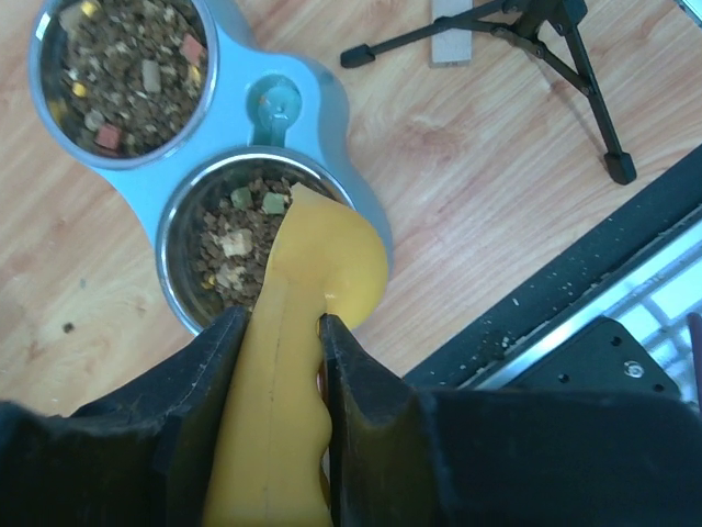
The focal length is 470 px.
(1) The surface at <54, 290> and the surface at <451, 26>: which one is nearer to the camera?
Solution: the surface at <451, 26>
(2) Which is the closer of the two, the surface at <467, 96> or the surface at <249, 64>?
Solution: the surface at <249, 64>
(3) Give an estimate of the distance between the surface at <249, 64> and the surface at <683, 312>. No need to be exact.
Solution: about 318 millimetres
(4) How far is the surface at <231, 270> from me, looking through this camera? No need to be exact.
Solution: about 305 millimetres
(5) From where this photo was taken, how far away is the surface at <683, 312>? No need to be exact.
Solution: about 326 millimetres
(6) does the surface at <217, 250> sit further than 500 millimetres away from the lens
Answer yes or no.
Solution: no
